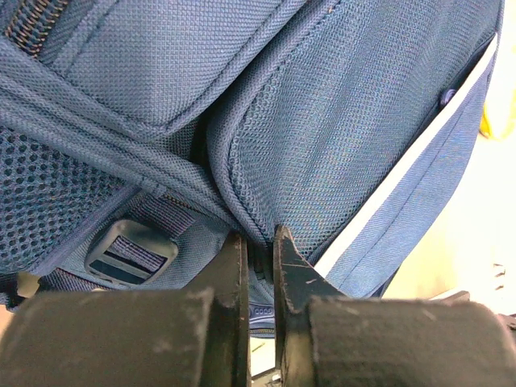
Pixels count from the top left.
Q: whats the distance to the bag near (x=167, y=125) from the gripper fingers
I need it in mm. Number only.
A: 70
